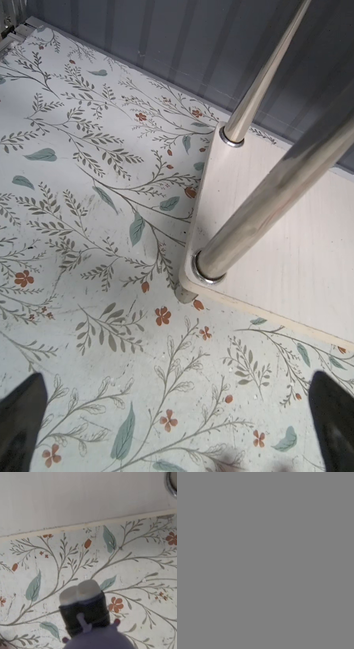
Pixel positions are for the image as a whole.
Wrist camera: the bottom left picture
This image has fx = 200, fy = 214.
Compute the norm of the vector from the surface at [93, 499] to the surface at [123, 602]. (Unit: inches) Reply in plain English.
The segment joining the surface at [93, 499] and the surface at [123, 602] has a length of 4.3 in.
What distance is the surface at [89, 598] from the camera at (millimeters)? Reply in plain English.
In camera coordinates, the surface at [89, 598] has a depth of 95 mm.
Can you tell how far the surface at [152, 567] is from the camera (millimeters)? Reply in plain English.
Relative to the camera, the surface at [152, 567] sits at a depth of 215 mm.
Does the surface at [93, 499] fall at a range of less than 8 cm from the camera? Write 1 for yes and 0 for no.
0
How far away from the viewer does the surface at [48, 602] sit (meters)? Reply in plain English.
In camera coordinates, the surface at [48, 602] has a depth of 0.225 m.
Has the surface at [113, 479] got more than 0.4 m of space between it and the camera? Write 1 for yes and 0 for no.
0
